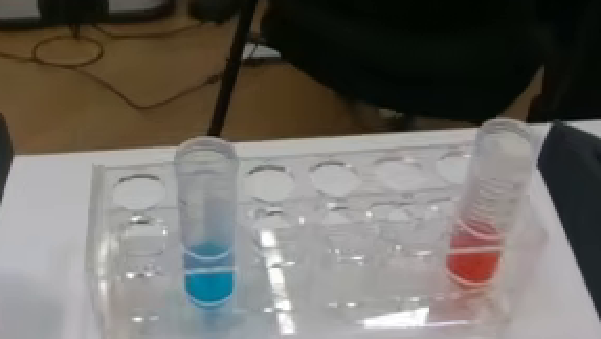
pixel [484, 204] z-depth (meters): 0.357
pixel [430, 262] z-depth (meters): 0.404
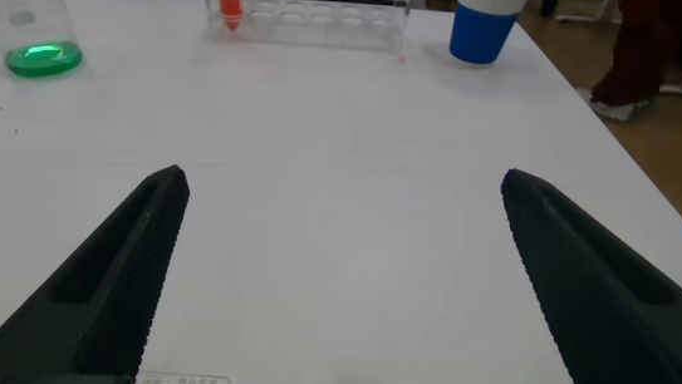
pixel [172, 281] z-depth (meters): 0.247
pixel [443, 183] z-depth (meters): 0.343
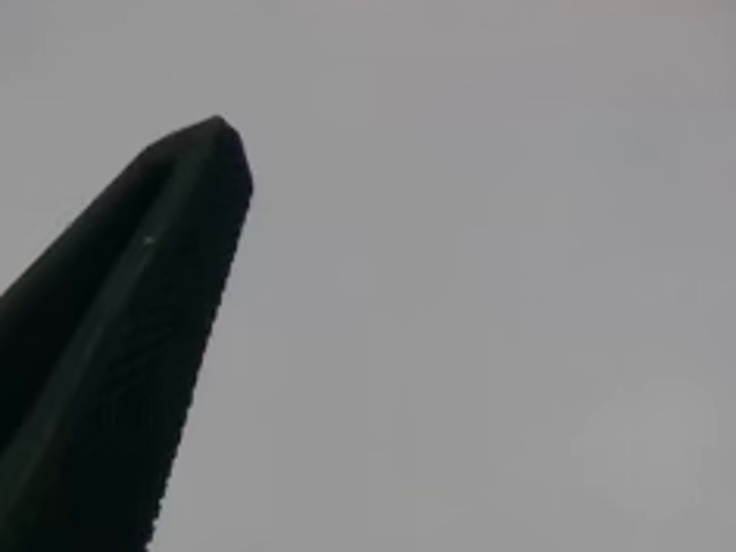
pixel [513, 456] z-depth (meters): 0.285
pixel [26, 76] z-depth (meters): 0.429
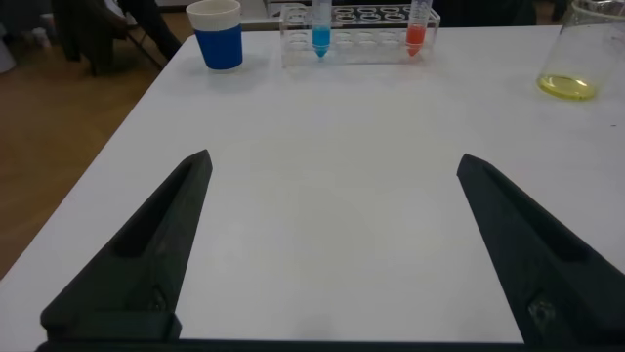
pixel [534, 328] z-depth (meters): 0.084
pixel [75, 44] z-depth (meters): 1.987
